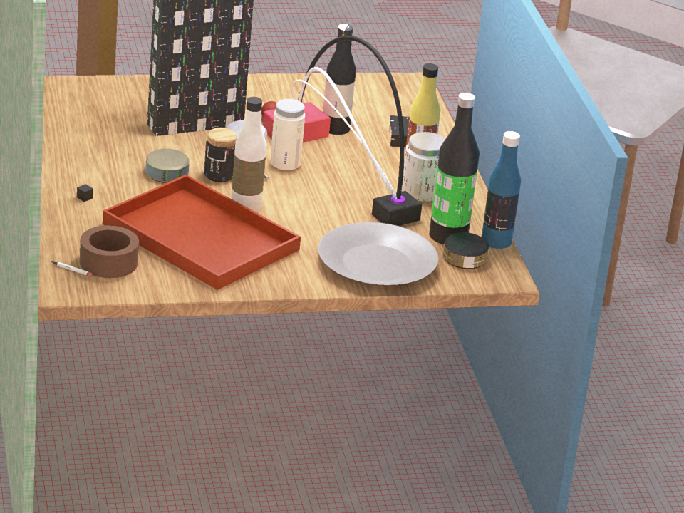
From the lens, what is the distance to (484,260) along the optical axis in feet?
14.225

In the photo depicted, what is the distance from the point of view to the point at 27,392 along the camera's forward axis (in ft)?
13.656

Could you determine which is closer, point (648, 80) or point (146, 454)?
point (146, 454)

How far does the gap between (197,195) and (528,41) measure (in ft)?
2.484

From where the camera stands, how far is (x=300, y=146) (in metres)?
4.575

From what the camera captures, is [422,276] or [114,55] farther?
[114,55]

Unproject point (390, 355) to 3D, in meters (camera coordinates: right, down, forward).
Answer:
(0.110, 0.223, 5.159)

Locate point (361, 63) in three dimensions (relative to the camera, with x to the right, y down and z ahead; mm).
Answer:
(55, -540, 6422)

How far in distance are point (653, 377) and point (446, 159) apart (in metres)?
1.098

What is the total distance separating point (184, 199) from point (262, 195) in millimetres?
151

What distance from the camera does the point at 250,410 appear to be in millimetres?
4929

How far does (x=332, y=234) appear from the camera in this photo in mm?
4353

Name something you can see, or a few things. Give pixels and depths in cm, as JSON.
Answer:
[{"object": "bottle", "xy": [342, 81], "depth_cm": 468.2}]

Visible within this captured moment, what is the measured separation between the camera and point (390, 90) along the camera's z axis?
16.208 ft

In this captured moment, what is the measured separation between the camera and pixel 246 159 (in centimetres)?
437.3

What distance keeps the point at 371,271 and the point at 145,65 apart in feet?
7.102

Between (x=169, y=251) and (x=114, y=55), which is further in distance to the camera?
(x=114, y=55)

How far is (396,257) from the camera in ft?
14.224
